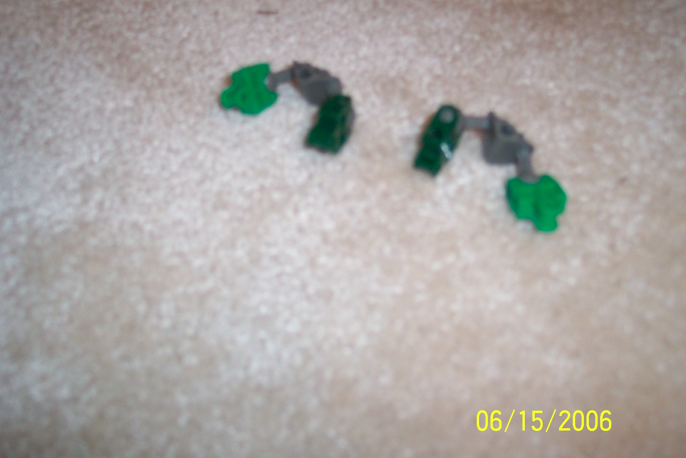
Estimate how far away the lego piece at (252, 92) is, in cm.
37.5
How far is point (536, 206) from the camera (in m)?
0.340
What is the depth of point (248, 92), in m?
0.369
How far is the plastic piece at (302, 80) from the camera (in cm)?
37.4
